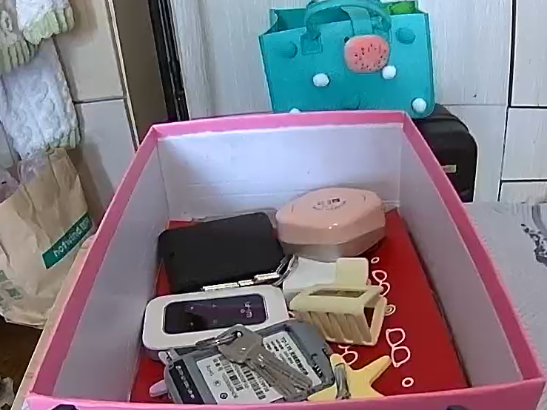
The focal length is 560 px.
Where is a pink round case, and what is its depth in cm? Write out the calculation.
Position in the image: (329, 225)
Opposite edges: (276, 224), (384, 224)
Size in the image = 384 − 276 = 108 px
True size ≈ 8.0 cm
Distance = focal length × true size / size in the image = 560 × 8.0 / 108 = 41.5 cm
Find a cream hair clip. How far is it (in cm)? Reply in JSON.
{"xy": [340, 310], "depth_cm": 32.9}
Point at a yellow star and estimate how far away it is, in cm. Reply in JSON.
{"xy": [359, 380], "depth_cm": 29.8}
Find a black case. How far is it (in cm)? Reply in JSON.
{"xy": [218, 254], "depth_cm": 41.6}
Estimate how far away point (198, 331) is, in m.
0.362
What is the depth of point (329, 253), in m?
0.390
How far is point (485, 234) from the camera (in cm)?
45.9
